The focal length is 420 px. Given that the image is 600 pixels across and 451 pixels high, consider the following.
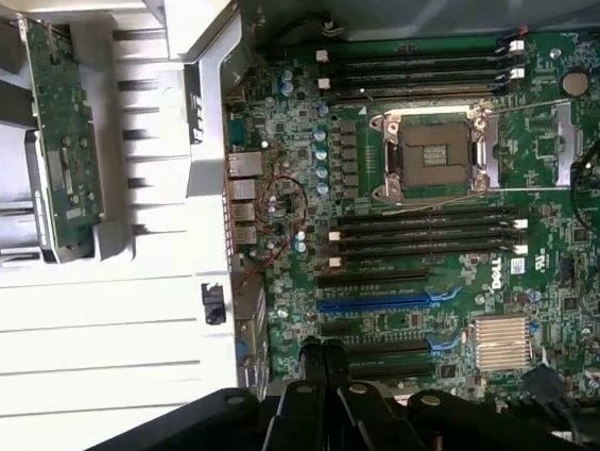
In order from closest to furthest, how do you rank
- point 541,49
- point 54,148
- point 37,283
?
point 54,148 < point 541,49 < point 37,283

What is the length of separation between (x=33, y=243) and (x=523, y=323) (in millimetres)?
412

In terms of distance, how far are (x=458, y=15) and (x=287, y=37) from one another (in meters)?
0.120

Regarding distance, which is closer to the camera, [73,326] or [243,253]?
[243,253]

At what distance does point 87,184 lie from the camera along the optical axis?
0.314 meters

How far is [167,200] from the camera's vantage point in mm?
353

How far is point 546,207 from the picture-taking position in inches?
13.52

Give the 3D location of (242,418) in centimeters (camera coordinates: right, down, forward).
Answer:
(-1.3, 4.4, 9.5)

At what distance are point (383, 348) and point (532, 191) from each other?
0.176m

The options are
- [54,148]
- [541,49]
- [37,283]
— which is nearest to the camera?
[54,148]

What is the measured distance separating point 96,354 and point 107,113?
0.210m

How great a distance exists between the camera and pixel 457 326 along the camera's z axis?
0.353m

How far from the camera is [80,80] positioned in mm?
310

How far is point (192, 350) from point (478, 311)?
0.248 metres

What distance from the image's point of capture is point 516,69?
317 mm

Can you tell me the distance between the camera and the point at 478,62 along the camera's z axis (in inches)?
12.92

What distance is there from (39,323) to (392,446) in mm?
378

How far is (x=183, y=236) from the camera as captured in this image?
0.356 m

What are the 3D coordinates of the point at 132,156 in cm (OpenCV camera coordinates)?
(-14.2, -5.8, 34.9)

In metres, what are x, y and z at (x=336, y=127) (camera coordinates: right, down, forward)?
(0.028, -0.078, 0.332)

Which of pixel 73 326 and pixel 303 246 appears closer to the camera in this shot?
pixel 303 246

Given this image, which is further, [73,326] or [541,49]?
[73,326]

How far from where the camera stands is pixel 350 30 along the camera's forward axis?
0.314 metres
